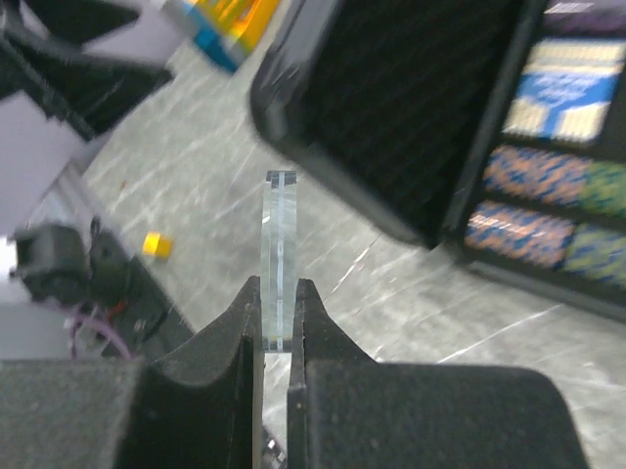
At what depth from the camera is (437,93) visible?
0.33m

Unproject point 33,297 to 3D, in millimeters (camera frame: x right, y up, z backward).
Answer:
(-321, -72, -473)

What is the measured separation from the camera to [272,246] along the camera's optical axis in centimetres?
13.2

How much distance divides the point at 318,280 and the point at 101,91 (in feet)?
0.91

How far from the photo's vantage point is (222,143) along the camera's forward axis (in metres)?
0.59

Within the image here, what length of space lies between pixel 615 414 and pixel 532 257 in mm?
134

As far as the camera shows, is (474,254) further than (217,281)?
No

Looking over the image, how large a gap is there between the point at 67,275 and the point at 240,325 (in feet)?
1.50

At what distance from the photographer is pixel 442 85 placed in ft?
1.10

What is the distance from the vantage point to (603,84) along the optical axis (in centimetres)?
34.3

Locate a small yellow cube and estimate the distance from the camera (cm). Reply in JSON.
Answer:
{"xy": [157, 243], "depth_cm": 56.1}

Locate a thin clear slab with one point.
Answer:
(280, 243)

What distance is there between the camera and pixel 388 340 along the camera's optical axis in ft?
1.37

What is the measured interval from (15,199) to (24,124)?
140 mm

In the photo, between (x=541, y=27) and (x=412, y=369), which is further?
(x=541, y=27)

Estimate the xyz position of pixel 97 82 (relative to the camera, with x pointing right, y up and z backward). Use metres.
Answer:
(-0.154, 0.109, -0.295)

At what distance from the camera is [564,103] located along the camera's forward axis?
0.35 m

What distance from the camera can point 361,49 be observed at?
0.25m

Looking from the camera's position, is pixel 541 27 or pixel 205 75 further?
pixel 205 75

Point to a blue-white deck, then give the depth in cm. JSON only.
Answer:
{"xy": [565, 93], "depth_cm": 35.3}
